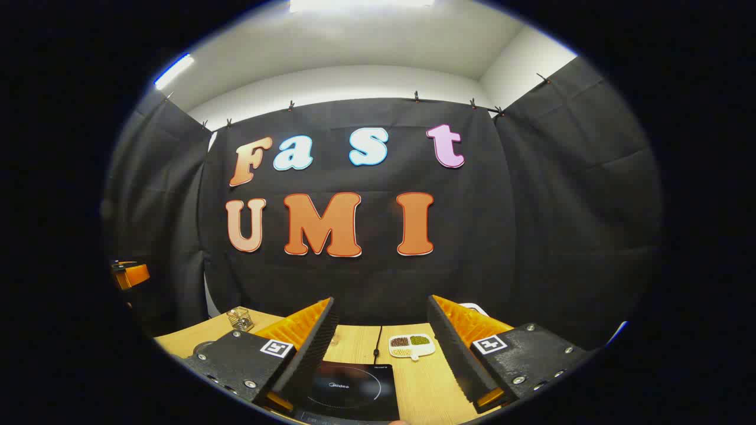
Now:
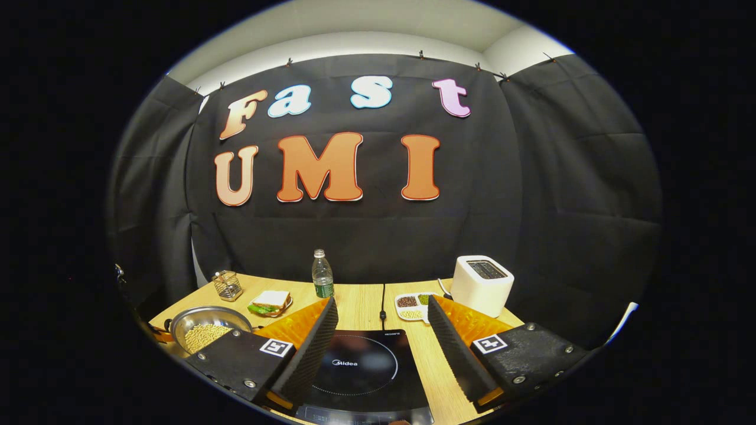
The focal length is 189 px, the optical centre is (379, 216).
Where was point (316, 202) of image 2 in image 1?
[320, 257]
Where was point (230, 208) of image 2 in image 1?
[242, 253]
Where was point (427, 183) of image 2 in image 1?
[421, 240]
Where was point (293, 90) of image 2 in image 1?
[296, 141]
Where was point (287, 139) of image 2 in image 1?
[292, 196]
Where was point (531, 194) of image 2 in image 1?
[524, 237]
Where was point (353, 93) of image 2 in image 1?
[351, 148]
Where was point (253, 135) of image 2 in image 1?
[260, 186]
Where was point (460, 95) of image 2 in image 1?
[454, 143]
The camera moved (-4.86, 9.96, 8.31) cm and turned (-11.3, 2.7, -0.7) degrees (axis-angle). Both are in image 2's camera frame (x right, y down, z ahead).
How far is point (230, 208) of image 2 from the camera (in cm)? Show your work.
Match in image 1: (242, 253)
Lens distortion: too large to triangulate
Depth ≈ 70.9 cm
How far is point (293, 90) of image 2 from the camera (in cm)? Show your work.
Match in image 1: (296, 141)
Lens distortion: too large to triangulate
Depth ≈ 64.7 cm
